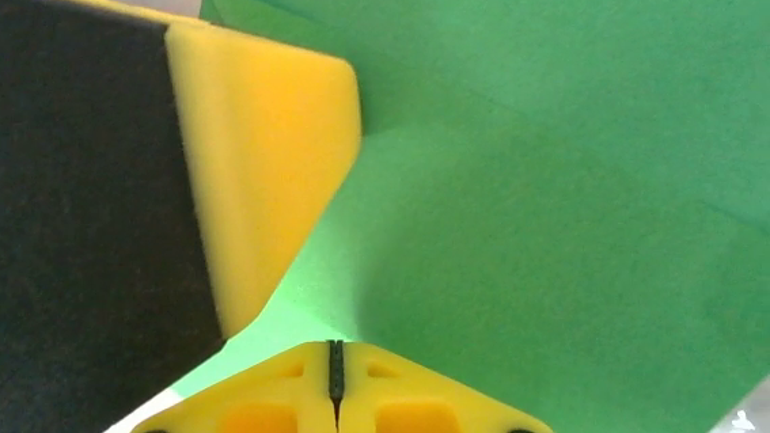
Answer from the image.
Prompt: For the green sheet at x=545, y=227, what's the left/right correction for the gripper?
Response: 1.2 inches right

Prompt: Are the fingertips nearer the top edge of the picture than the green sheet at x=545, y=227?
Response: no

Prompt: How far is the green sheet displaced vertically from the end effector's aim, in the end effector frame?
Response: 1.2 inches up

